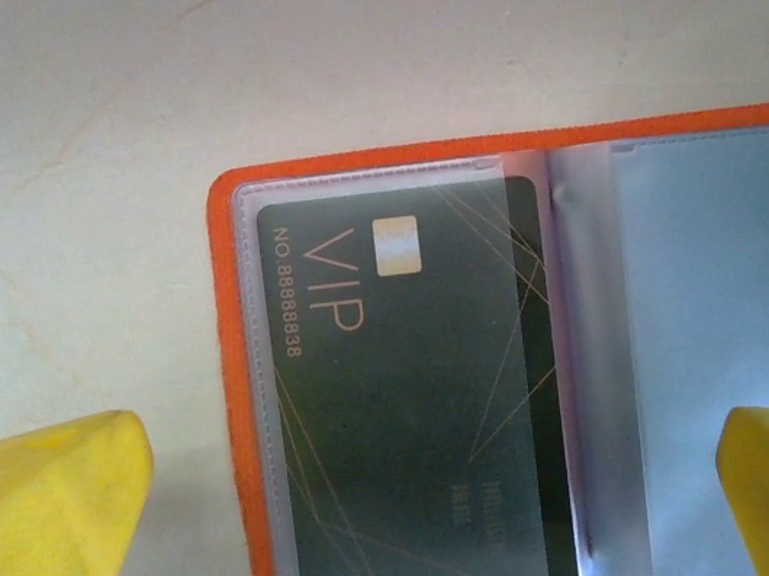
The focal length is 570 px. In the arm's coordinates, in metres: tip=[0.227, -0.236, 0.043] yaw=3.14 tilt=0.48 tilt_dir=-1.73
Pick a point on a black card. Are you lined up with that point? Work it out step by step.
Black card: at (395, 375)
Spot straight below the gripper: (422, 398)
Offset right in the picture ≈ -0.005 m
Offset up in the picture ≈ 0.005 m
Picture right, in the arm's axes = (cos(yaw), sin(yaw)) = (cos(3.14), sin(3.14)) = (-1.000, 0.002)
Picture up, in the arm's axes = (-sin(yaw), cos(yaw)) = (-0.002, -1.000)
Move = offset right × picture right + offset up × picture up = -0.005 × (-1.000, 0.002) + 0.005 × (-0.002, -1.000) = (0.005, -0.005) m
Target = tip + move = (0.227, -0.236) + (0.005, -0.005) = (0.232, -0.241) m
Length of the move = √(0.005² + (-0.005)²) = 0.007 m
Lined up (within 0.02 m)? 0.007 < 0.02, so yes
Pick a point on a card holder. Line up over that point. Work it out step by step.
Card holder: at (222, 317)
Spot straight below the gripper: (422, 398)
Offset right in the picture ≈ -0.041 m
Offset up in the picture ≈ 0.017 m
Picture right, in the arm's axes = (cos(yaw), sin(yaw)) = (cos(3.14), sin(3.14)) = (-1.000, 0.002)
Picture up, in the arm's axes = (-sin(yaw), cos(yaw)) = (-0.002, -1.000)
Move = offset right × picture right + offset up × picture up = -0.041 × (-1.000, 0.002) + 0.017 × (-0.002, -1.000) = (0.041, -0.017) m
Target = tip + move = (0.227, -0.236) + (0.041, -0.017) = (0.268, -0.253) m
Length of the move = √(0.041² + (-0.017)²) = 0.044 m
Lined up before the move (within 0.02 m)? 0.044 ≥ 0.02, so no
